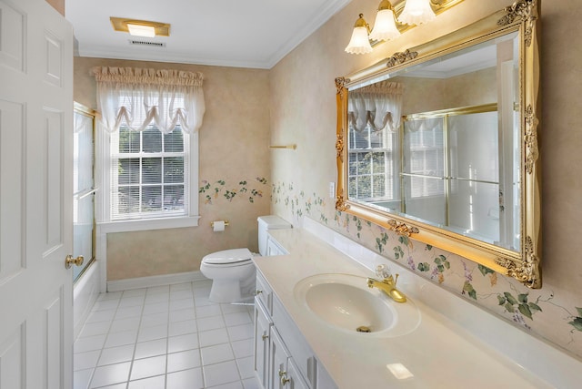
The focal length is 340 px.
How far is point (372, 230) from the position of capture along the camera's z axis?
1.87 meters

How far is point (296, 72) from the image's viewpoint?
9.60 ft

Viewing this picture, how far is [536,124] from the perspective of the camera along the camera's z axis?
96 centimetres

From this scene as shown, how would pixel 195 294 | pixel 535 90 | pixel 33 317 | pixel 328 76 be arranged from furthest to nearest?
pixel 195 294 > pixel 328 76 > pixel 33 317 > pixel 535 90

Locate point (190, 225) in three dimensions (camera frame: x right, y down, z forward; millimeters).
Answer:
(-1094, 337, 3670)

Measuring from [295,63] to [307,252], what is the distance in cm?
174

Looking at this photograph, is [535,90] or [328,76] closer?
[535,90]

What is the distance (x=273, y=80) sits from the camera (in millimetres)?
3637

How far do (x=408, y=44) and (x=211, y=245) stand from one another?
293cm

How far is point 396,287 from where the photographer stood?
5.25 feet

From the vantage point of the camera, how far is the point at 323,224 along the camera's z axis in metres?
2.48

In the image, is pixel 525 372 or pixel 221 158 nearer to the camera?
pixel 525 372

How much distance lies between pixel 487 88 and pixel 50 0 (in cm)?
187

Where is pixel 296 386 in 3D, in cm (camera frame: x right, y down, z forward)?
(2, 75, 131)

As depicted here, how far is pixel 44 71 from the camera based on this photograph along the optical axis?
4.36 feet

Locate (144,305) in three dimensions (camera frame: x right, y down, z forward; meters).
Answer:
(-1.37, 1.04, 3.15)

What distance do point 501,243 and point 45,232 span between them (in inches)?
66.3

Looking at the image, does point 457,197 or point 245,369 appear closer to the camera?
point 457,197

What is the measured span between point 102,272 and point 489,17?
146 inches

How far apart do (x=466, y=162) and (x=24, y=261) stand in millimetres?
1640

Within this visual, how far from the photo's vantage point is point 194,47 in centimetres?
315

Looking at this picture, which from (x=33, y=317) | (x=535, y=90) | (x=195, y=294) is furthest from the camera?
(x=195, y=294)

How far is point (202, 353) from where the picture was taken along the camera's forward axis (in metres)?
2.40
